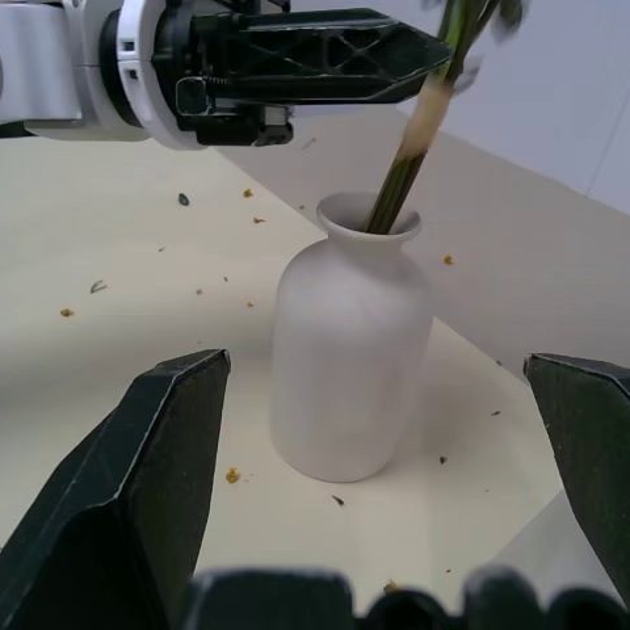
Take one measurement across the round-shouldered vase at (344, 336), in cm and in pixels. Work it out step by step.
True span ~ 7.5 cm
Endpoints: (273, 332), (427, 342)
Span in the image = sqrt((427 - 273)**2 + (342 - 332)**2) = 154 px
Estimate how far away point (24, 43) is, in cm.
18.6
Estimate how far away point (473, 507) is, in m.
0.28
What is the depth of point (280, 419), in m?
0.27
